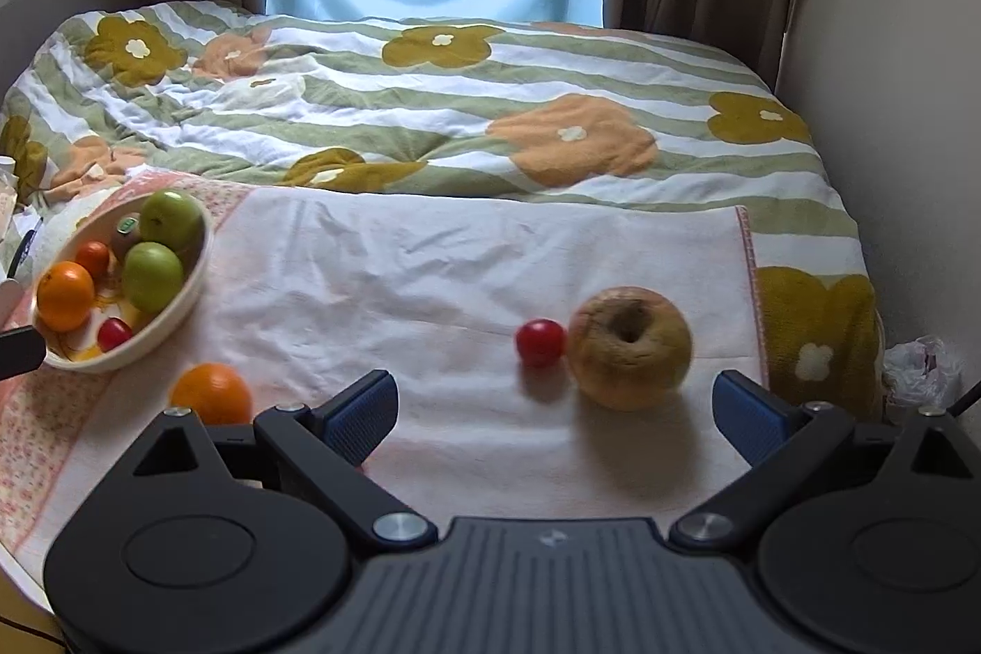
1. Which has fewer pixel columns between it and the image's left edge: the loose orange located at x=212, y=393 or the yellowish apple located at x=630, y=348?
the loose orange
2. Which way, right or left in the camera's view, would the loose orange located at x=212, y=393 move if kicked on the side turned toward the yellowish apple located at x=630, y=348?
left
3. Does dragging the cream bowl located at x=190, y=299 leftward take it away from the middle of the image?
yes
